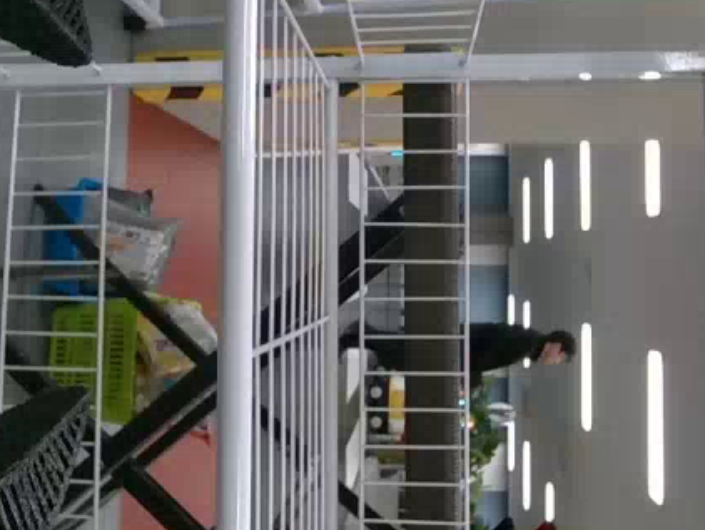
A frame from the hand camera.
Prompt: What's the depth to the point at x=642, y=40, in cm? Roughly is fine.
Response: 140

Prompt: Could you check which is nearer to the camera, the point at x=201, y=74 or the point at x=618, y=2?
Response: point at x=201, y=74

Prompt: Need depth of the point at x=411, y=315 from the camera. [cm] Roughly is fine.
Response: 45

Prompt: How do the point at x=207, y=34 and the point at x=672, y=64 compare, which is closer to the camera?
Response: point at x=672, y=64

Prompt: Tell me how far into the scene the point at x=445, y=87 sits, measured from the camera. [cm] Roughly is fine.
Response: 46

